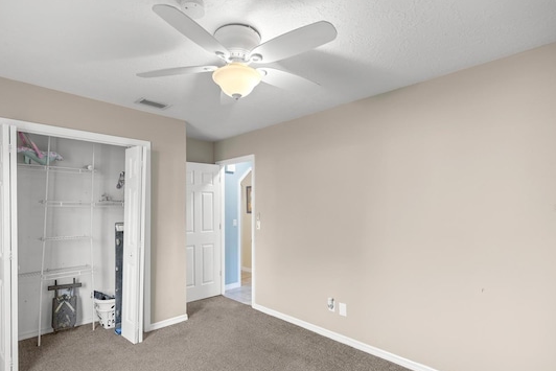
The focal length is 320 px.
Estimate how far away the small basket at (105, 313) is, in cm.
359.4
